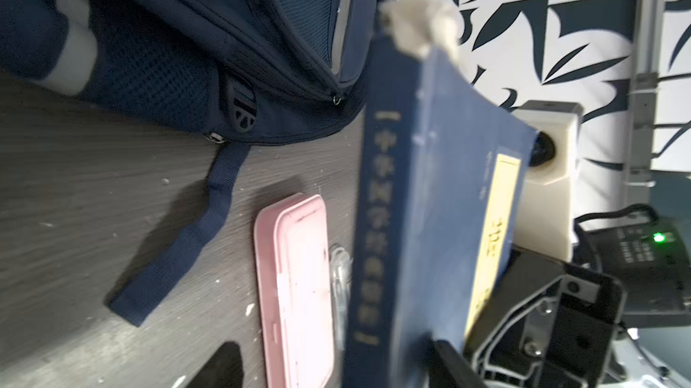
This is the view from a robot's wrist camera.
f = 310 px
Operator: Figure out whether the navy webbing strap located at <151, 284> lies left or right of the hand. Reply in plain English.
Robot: Left, that's it.
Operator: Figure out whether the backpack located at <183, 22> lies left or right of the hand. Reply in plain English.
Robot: Left, that's it.
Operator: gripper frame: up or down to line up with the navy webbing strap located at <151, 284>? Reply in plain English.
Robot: Shift down.
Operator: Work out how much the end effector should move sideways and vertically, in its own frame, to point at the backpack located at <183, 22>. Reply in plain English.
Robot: The gripper should go 2.7 inches left and 3.4 inches up.
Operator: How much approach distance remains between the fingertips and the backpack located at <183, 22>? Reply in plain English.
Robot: The backpack located at <183, 22> is 4.1 inches ahead.
